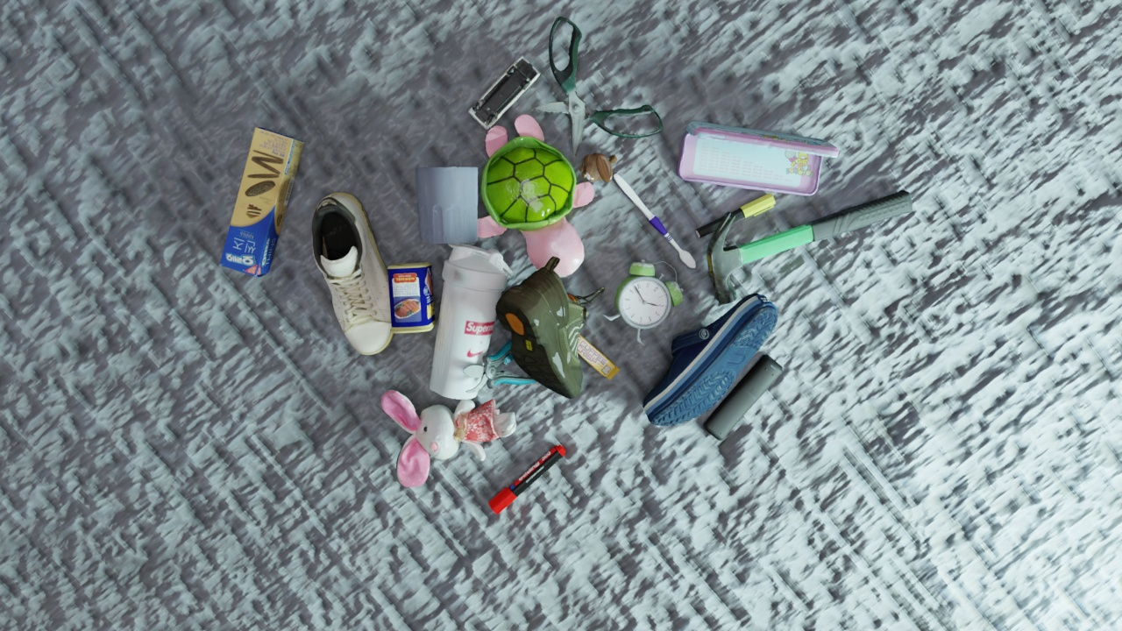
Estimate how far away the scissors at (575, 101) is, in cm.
116.2
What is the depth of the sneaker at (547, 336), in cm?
115.8
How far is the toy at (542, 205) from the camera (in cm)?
115.5
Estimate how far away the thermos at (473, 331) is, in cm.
117.7
